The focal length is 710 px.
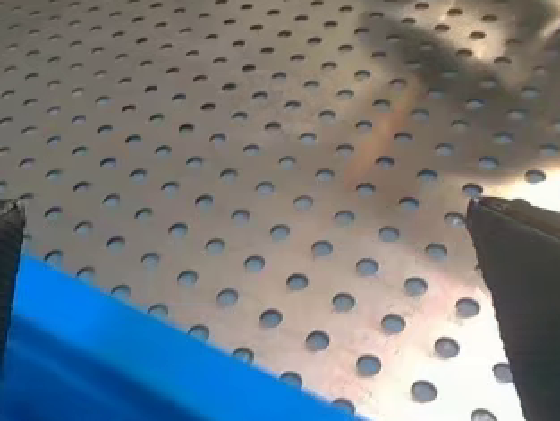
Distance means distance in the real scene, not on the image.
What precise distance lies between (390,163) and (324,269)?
5.5cm

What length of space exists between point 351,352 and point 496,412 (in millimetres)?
37

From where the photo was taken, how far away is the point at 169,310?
20.5 centimetres

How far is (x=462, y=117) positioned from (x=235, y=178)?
0.086 m

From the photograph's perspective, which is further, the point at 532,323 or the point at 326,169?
the point at 326,169

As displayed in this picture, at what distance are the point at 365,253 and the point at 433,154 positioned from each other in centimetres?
5.2

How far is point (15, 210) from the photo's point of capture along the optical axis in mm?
95

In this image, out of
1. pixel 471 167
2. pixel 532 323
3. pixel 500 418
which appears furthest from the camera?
pixel 471 167

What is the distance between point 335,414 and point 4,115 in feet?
0.731

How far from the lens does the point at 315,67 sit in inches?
11.58

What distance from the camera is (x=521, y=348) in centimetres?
9.8

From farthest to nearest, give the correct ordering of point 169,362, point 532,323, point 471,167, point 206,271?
point 471,167 > point 206,271 > point 169,362 > point 532,323

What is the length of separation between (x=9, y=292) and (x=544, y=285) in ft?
0.226

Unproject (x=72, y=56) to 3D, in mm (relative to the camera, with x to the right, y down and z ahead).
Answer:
(-97, -72, 316)

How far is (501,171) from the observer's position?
0.243m

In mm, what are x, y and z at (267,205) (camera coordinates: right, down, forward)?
(-5, -2, 236)

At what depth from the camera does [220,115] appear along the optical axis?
0.895 ft

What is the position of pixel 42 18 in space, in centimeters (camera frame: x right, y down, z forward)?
(-12.4, -10.0, 34.7)

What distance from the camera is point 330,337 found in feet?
0.650

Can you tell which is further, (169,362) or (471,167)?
(471,167)

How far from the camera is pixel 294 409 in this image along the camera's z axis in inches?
4.60

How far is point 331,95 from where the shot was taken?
279 mm

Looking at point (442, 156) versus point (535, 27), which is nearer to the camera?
point (442, 156)
